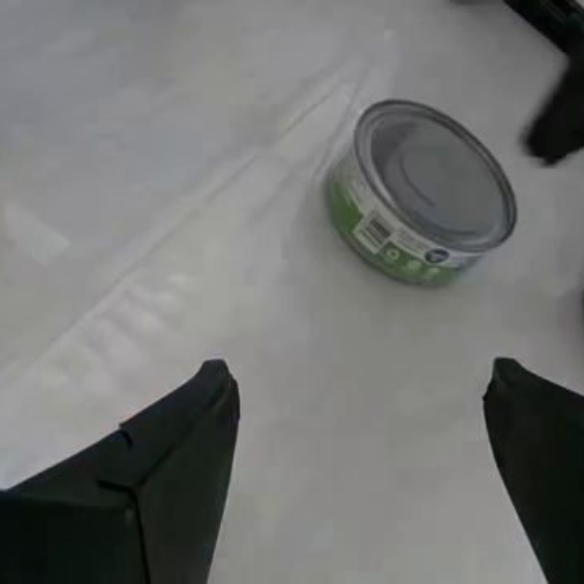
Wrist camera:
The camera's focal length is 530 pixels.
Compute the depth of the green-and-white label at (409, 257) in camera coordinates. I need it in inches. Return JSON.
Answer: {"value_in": 8.7}
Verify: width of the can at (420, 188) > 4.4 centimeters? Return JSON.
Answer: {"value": true}
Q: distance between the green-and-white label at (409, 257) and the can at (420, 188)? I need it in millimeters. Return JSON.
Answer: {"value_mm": 30}
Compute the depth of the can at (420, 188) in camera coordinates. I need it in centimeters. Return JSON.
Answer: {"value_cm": 22.5}
